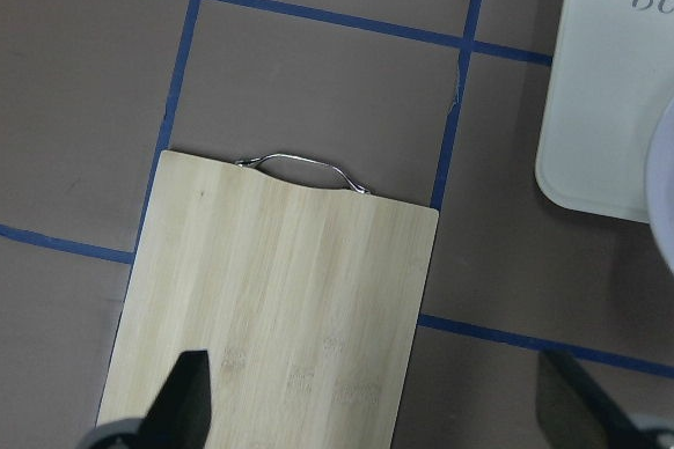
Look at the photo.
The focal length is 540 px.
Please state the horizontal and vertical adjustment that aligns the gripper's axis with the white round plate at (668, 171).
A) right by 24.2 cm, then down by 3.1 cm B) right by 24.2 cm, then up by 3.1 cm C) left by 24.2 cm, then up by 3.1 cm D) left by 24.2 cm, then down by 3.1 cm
B
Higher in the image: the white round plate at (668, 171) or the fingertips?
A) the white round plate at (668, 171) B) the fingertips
A
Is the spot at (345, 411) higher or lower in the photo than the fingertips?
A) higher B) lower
B
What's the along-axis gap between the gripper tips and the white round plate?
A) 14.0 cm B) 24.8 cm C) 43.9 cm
B
